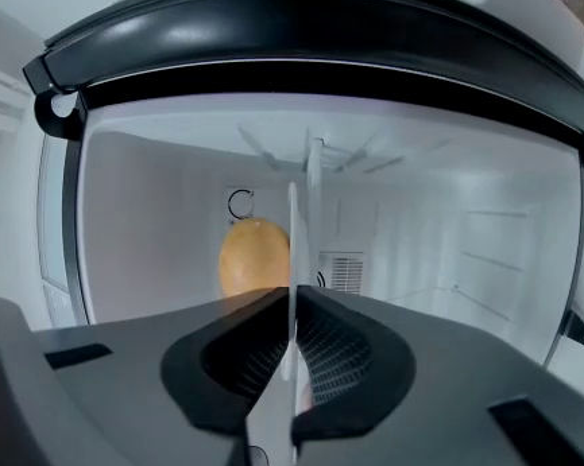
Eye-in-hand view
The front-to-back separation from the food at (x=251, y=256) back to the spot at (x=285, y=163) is 2.7 inches.
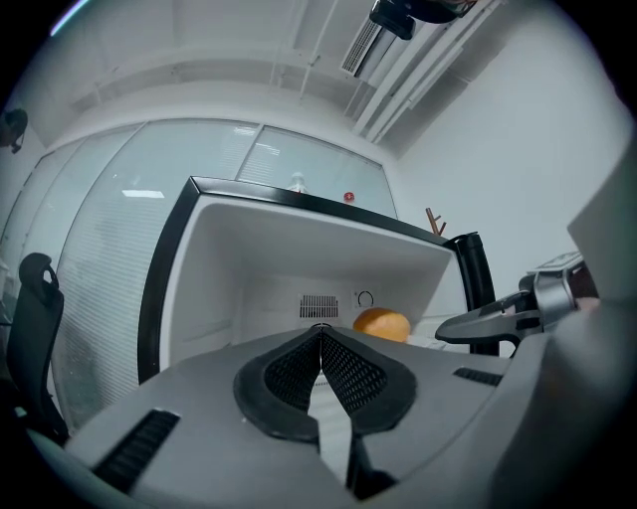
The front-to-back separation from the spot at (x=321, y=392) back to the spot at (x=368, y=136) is 39.2 inches.
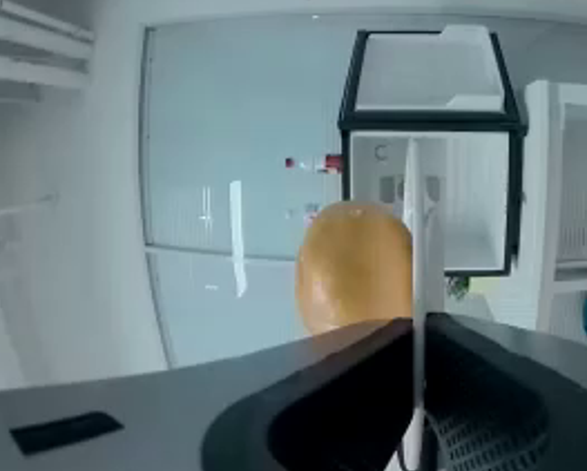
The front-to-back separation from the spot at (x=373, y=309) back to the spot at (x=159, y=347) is 71.6 inches.
